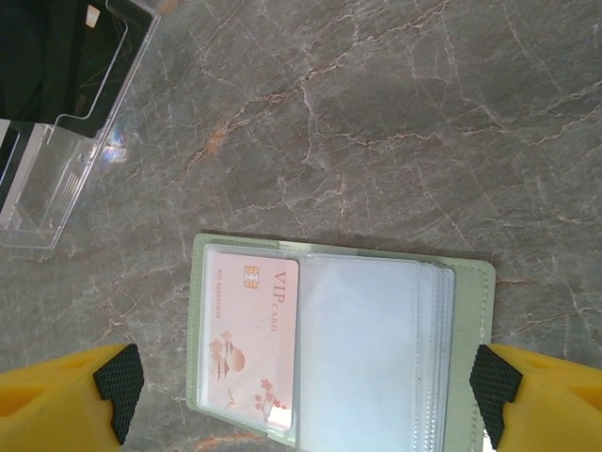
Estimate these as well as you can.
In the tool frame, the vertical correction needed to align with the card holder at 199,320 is 72 millimetres down.
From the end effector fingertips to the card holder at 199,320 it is 136 millimetres.
